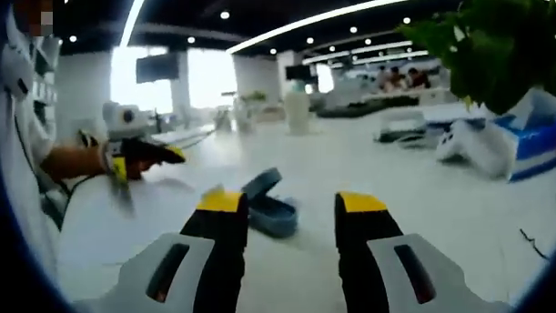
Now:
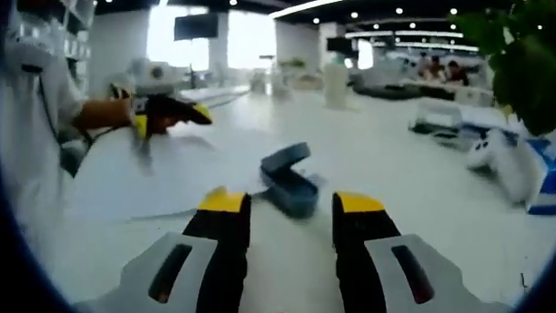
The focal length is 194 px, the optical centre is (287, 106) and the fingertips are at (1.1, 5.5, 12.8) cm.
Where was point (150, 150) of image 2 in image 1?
[130, 194]
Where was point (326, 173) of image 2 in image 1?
[300, 195]
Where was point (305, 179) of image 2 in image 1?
[281, 203]
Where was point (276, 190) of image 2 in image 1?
[255, 216]
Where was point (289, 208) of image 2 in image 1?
[270, 230]
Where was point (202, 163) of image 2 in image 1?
[179, 202]
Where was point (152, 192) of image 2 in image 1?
[137, 235]
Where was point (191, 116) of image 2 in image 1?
[164, 157]
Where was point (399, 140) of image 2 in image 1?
[365, 152]
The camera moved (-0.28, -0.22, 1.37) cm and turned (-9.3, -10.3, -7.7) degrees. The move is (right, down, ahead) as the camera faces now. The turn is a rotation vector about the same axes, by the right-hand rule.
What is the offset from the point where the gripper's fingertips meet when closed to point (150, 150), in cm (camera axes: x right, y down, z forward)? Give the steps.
Same point in image 1: (130, 194)
Lens distortion: too large to triangulate
Depth ~ 24.0 cm
Right of the camera ~ -21.2 cm
Down from the camera ~ 6.8 cm
From the fingertips = (right, down, depth) - fingertips = (-21.2, 6.8, 24.0) - (1.1, 5.5, 12.8) = (-22.3, 1.3, 11.2) cm
Between the fingers? no
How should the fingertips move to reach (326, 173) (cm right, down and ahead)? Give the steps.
Same point in image 1: (300, 195)
Lens distortion: small
Without the rotation = (300, 195) rotated by (9.3, 10.3, 7.7) degrees = (324, 164)
Shift in y = 164 - 173 = -9 px, too small to triangulate
Depth ~ 20.8 cm
Right of the camera ~ 4.4 cm
Down from the camera ~ 7.6 cm
From the fingertips = (right, down, depth) - fingertips = (4.4, 7.6, 20.8) - (1.1, 5.5, 12.8) = (3.3, 2.1, 8.0) cm
Between the fingers? no
